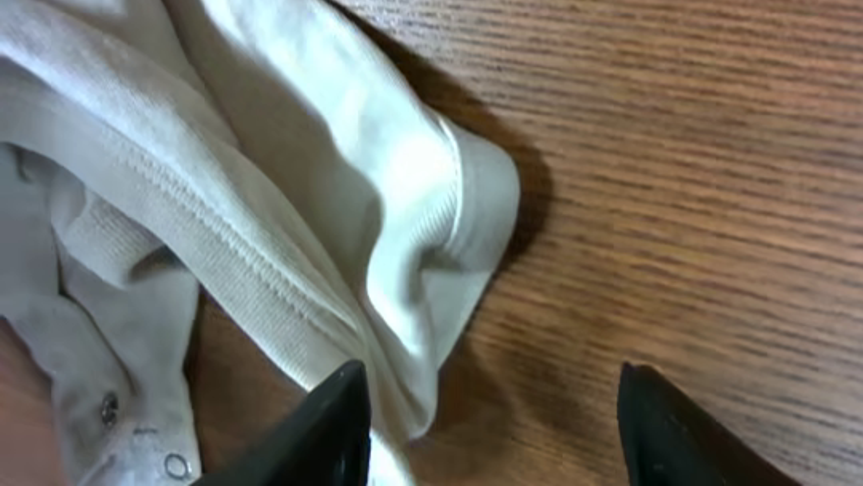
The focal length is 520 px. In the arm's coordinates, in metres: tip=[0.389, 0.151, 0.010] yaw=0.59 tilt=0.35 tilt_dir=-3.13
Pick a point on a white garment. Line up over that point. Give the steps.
White garment: pixel (240, 136)
Where the gripper would land: (534, 331)
Offset right in the picture ≈ -0.074 m
Offset up in the picture ≈ 0.041 m
Picture right, in the arm's axes = (cos(yaw), sin(yaw)) = (cos(0.59), sin(0.59)) = (0.831, 0.556)
Picture up, in the arm's axes = (-sin(yaw), cos(yaw)) = (-0.556, 0.831)
Move = offset right · picture right + offset up · picture up = -0.074 · (0.831, 0.556) + 0.041 · (-0.556, 0.831) = (-0.084, -0.007) m
Goal = tip + move = (0.389, 0.151) + (-0.084, -0.007) = (0.305, 0.144) m
Length of the move = √((-0.084)² + (-0.007)²) = 0.084 m
Already lined up (within 0.02 m)? 0.084 ≥ 0.02, so no
